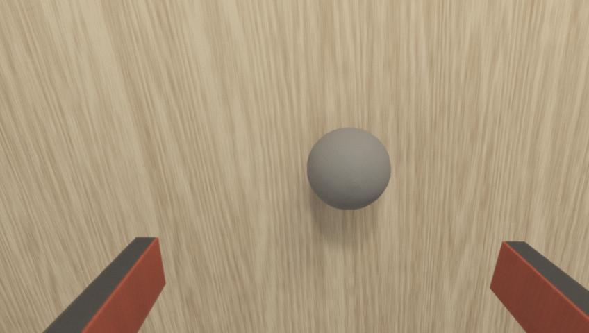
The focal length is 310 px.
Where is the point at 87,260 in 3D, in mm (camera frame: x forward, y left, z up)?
(205, 137, -62)

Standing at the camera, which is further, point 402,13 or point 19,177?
point 19,177

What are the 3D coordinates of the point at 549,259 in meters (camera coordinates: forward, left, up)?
(0.201, -0.166, -0.060)

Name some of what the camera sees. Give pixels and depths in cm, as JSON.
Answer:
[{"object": "ball", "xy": [349, 168], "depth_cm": 13.9}]

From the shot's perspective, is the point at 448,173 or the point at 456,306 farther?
the point at 456,306

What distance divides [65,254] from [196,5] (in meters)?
0.179

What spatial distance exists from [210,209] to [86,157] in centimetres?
7.8

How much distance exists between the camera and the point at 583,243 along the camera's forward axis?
197 millimetres

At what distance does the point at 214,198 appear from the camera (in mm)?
190

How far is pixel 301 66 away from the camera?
165mm

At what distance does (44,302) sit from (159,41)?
0.655ft

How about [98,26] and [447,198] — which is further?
[447,198]

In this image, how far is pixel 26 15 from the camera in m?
0.158

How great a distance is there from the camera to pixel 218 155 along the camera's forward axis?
181mm

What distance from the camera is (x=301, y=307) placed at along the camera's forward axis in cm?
21.5

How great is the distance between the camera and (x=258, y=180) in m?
0.185

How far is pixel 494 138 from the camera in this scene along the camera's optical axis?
176 mm

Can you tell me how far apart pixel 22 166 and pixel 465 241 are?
27.6 cm
